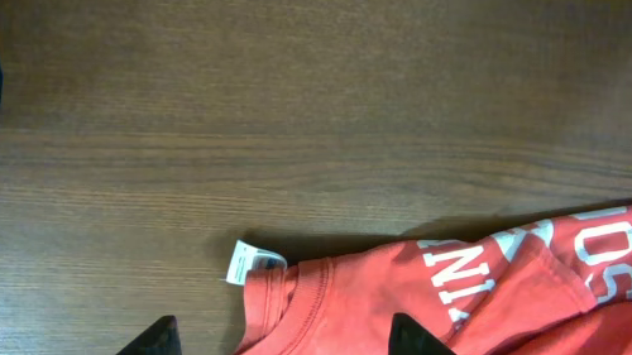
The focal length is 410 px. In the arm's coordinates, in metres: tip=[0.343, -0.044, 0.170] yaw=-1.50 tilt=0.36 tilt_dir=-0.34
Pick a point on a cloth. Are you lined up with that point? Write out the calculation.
Cloth: at (549, 298)
Spot straight below the gripper: (247, 207)
Offset right in the image: about 0.212 m
Offset up in the image: about -0.066 m
Image right, in the arm's axes = (cos(yaw), sin(yaw)) = (cos(-1.50), sin(-1.50)) = (0.071, -0.997)
Image up, in the arm's axes = (-sin(yaw), cos(yaw)) = (0.997, 0.071)
Move = offset right * image right + offset up * image up = 0.212 * (0.071, -0.997) + (-0.066) * (0.997, 0.071) = (-0.051, -0.216) m
Goal = tip + move = (0.343, -0.044) + (-0.051, -0.216) = (0.292, -0.260) m
Distance to move = sqrt((-0.051)^2 + (-0.216)^2) = 0.222 m
Lined up (within 0.02 m)? 0.222 >= 0.02, so no
